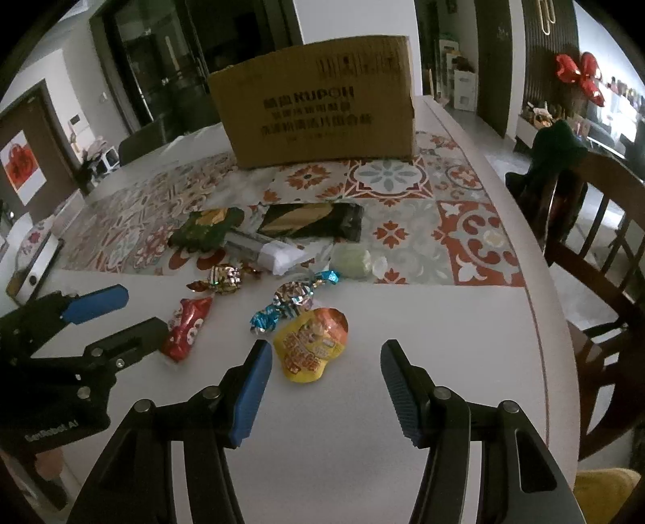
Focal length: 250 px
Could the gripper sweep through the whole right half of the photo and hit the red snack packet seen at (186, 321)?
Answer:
no
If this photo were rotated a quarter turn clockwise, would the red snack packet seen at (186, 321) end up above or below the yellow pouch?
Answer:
above
